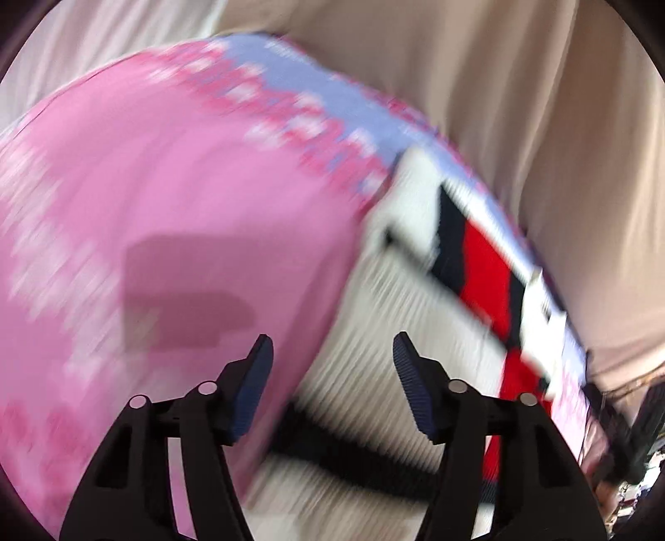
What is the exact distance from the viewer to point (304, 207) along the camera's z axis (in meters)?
0.210

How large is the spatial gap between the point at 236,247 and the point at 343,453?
15.5cm

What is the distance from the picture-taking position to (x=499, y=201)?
48.7cm

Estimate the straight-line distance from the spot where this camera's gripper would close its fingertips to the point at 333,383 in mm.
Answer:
39

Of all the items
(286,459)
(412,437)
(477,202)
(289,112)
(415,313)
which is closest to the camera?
(286,459)

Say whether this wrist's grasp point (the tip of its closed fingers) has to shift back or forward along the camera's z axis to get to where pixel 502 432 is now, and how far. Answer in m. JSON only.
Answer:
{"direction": "back", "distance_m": 0.072}

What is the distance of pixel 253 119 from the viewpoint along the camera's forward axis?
0.227m

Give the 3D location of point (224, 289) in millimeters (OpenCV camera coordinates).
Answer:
(-69, 11, 153)

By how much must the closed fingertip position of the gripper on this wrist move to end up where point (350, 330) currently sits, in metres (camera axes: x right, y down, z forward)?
(0.013, 0.004, 0.038)

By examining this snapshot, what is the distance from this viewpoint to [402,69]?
368mm

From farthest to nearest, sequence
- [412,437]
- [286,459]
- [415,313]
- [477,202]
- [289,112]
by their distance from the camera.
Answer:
1. [477,202]
2. [289,112]
3. [415,313]
4. [412,437]
5. [286,459]

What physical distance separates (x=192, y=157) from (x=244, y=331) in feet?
0.482

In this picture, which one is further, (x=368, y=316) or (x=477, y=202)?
(x=477, y=202)

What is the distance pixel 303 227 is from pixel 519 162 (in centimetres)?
47.6

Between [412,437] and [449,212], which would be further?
[449,212]

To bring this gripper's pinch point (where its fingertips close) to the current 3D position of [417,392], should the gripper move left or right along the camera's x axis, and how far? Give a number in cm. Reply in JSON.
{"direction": "right", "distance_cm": 3.1}

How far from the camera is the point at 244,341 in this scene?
0.147 m

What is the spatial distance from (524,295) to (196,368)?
0.462 m

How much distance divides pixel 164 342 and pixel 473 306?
11.18 inches

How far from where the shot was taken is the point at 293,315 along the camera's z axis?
0.557ft

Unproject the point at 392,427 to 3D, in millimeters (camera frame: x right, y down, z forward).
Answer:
(43, 111, 156)

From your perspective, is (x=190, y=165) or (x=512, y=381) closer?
(x=190, y=165)

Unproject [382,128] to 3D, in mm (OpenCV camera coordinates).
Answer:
(76, -217, 337)

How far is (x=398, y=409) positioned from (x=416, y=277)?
0.373 ft

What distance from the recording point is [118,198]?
13.3 cm

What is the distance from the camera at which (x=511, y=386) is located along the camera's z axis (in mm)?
244

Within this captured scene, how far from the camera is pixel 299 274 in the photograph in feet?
0.606
